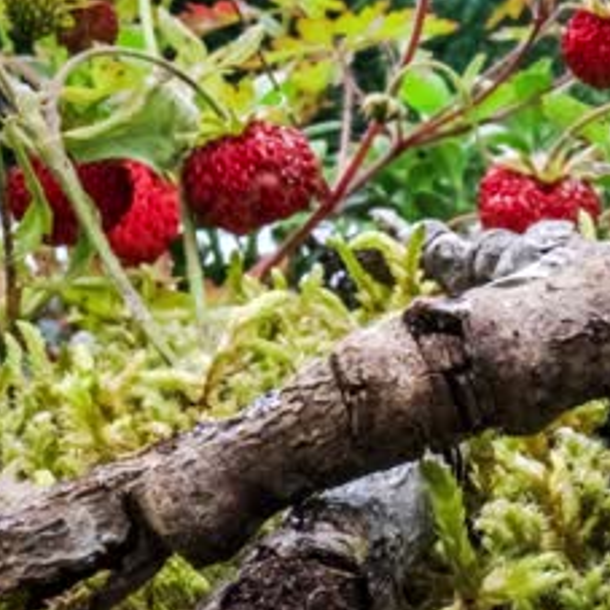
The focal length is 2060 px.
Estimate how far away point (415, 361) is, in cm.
13.7
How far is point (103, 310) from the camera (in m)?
0.22
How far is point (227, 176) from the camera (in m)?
0.19
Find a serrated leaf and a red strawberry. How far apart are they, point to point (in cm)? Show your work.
Serrated leaf: at (143, 127), depth ≈ 18.3 cm
Red strawberry: at (116, 205), depth ≈ 19.6 cm
Gap across the image ≈ 0.8 cm
Depth gap = 19.6 − 18.3 = 1.3 cm
Distance = √(gap across the image² + depth gap²) = √(0.8² + 1.3²) = 1.5 cm
